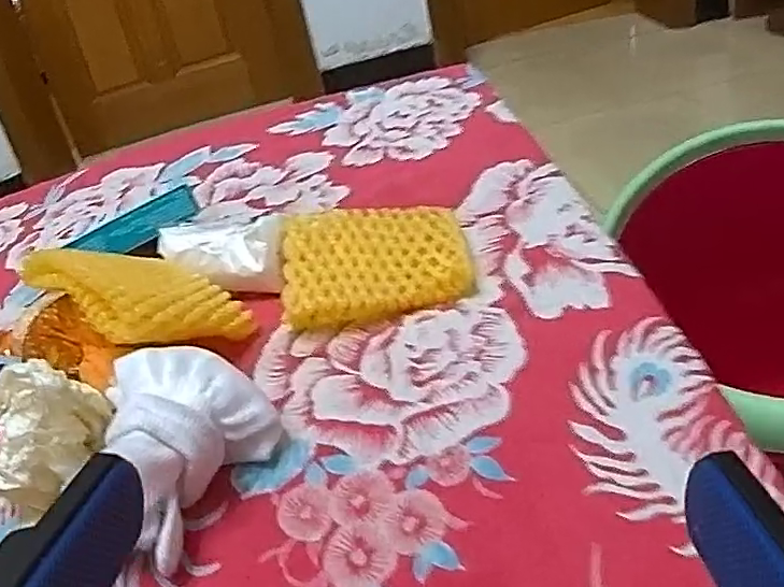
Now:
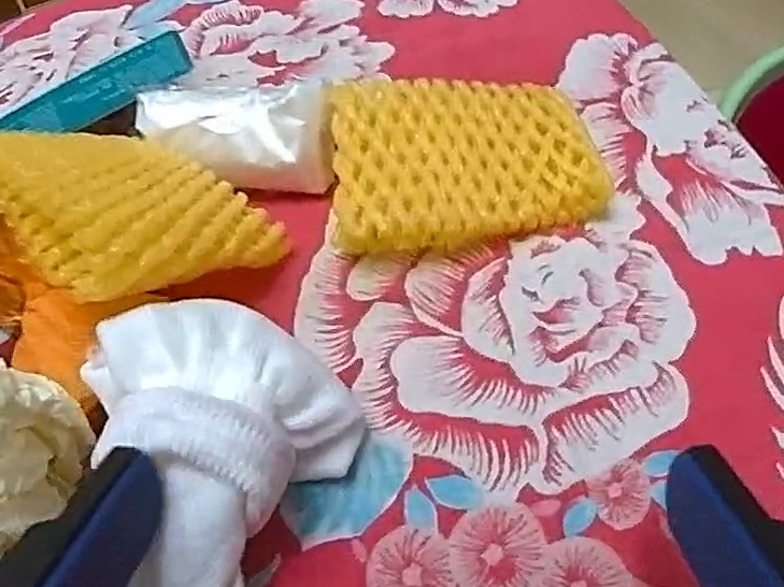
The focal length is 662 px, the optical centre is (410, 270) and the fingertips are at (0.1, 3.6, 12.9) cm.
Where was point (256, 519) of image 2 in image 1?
[194, 475]
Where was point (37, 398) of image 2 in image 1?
[81, 391]
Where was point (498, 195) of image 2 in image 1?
[390, 283]
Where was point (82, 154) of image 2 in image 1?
[120, 263]
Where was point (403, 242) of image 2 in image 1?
[324, 317]
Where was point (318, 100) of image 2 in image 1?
[276, 228]
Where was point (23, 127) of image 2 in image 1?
[82, 248]
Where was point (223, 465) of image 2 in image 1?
[172, 439]
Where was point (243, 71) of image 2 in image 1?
[241, 213]
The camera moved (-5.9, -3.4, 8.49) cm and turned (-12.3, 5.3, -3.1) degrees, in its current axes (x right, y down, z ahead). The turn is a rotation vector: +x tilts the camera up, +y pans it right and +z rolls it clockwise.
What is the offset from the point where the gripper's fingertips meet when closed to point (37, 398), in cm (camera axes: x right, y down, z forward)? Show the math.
Same point in image 1: (81, 391)
Lens distortion: significant, but it mostly cancels in the depth
Corrected for the turn = (81, 391) rotated by (12.3, -5.3, 3.1) degrees = (3, 230)
Disparity in y = 230 − 398 = -168 px
Pixels from centre = 230 − 270 = -40 px
Depth = (focal length × move down − pixels from centre × move ahead) ÷ disparity = (662 × (-3.4) − (-40) × 8.49) ÷ (-168) = (-2250.8 − (-339.6)) ÷ (-168) = -1911.2 ÷ (-168) = 11.4 cm
Right of the camera ≈ -7.4 cm
Down from the camera ≈ 2.5 cm
From the fingertips = (right, down, depth) − fingertips = (-7.4, 2.5, 11.4) − (0.1, 3.6, 12.9) = (-7.5, -1.1, -1.5) cm
Between the fingers? no
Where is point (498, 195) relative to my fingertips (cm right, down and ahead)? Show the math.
Same point in image 1: (390, 283)
Lens distortion: small
Corrected for the turn = (390, 283) rotated by (12.3, -5.3, 3.1) degrees = (330, 136)
Disparity in x = 330 − 498 = -168 px
Pixels from centre = 330 − 410 = -80 px
Depth = (focal length × move right − pixels from centre × move ahead) ÷ disparity = (662 × (-5.9) − (-80) × 8.49) ÷ (-168) = (-3905.8 − (-679.2)) ÷ (-168) = -3226.6 ÷ (-168) = 19.2 cm
Right of the camera = (x − centre x) × depth ÷ focal length = (498 − 410) × 19.2 ÷ 662 = 2.6 cm
Down from the camera = (y − centre y) × depth ÷ focal length = (195 − 270) × 19.2 ÷ 662 = -2.2 cm
From the fingertips = (right, down, depth) − fingertips = (2.6, -2.2, 19.2) − (0.1, 3.6, 12.9) = (2.5, -5.8, 6.3) cm
Between the fingers? no
